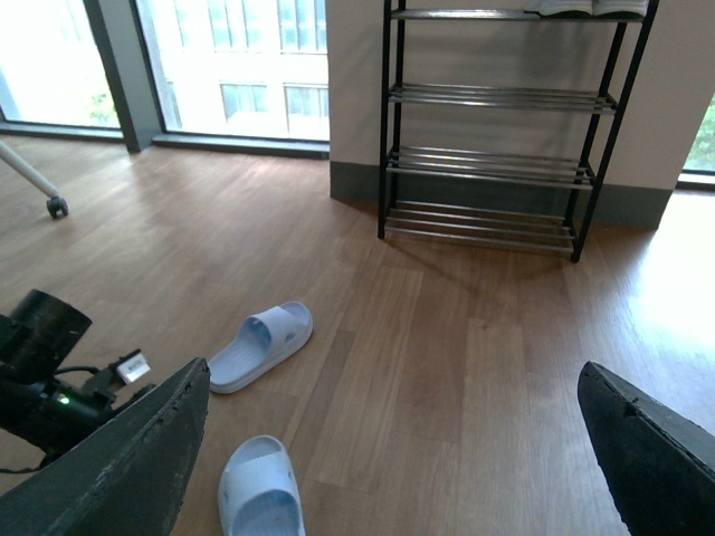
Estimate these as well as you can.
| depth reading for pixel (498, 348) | 33in. |
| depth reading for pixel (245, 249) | 45in. |
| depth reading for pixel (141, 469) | 3in. |
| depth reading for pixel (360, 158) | 53in. |
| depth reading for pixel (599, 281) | 41in. |
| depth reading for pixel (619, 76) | 42in. |
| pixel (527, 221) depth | 52in. |
